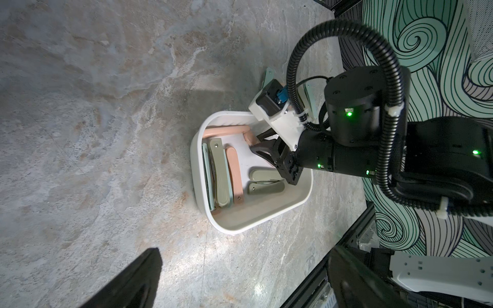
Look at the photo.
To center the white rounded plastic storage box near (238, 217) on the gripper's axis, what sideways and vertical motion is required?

0.007 metres to the left / 0.117 metres down

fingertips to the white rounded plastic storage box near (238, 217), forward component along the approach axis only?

roughly 0.143 metres

